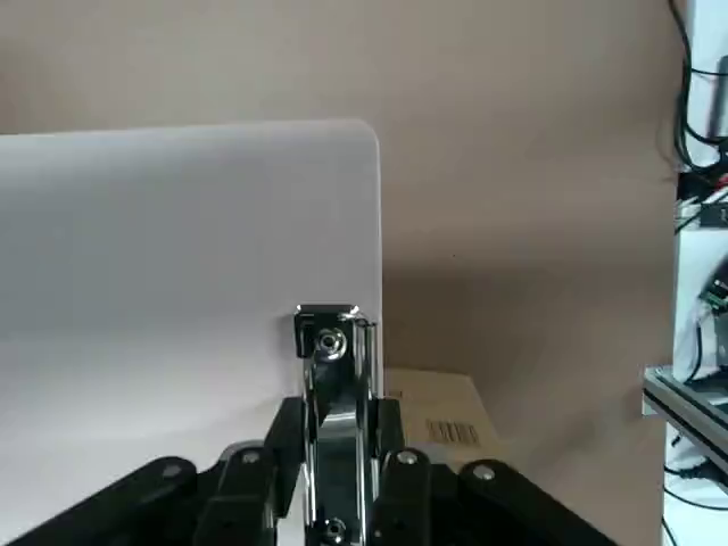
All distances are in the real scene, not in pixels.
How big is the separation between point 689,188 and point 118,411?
68.4 cm

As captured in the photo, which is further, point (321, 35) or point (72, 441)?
point (321, 35)

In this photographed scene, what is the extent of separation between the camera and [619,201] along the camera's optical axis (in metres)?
0.582

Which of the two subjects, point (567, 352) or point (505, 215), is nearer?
point (505, 215)

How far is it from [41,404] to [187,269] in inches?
3.13

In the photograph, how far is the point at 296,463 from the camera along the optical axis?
0.131m

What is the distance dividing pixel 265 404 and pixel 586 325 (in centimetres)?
57.7

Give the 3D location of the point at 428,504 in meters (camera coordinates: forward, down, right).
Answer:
(0.084, 0.043, 0.012)

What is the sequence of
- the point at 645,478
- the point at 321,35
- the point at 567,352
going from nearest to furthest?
the point at 321,35, the point at 567,352, the point at 645,478

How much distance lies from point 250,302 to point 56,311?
2.89 inches

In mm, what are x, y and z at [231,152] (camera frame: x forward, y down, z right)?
(150, -43, -46)

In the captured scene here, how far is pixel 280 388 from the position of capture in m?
0.161

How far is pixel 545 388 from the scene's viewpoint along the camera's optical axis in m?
0.644

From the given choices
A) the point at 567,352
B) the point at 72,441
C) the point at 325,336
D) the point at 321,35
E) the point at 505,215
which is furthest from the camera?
the point at 567,352

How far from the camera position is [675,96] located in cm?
55.2

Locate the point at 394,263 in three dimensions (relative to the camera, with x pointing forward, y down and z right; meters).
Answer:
(0.603, -0.022, 0.038)

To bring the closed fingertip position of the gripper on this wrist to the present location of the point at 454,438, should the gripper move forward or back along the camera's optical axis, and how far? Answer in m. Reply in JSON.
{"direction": "forward", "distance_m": 0.320}

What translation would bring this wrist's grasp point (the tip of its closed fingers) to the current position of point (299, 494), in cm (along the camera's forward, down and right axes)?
(0.6, 2.9, -1.6)

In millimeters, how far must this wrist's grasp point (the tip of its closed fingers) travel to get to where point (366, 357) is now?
27

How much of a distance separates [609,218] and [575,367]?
8.51 inches

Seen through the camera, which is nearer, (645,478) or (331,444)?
(331,444)

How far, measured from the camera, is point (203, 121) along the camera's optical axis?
22.16 inches

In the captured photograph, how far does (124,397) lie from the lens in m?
0.165

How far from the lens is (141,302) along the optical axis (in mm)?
160

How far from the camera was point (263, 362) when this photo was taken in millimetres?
160

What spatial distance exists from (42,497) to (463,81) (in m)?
0.561

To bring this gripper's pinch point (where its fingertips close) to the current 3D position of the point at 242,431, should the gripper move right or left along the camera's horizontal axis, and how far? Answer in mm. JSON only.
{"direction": "left", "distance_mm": 38}
